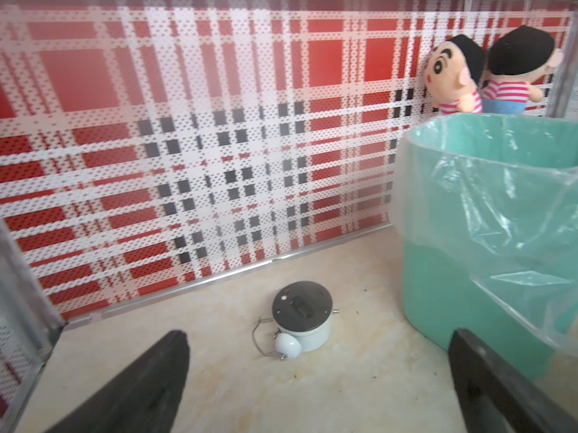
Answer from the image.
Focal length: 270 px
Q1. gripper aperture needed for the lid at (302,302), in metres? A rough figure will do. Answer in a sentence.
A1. The width across the lid at (302,302) works out to 0.09 m.

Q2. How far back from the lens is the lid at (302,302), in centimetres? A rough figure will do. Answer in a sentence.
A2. The lid at (302,302) has a depth from the camera of 39 cm.

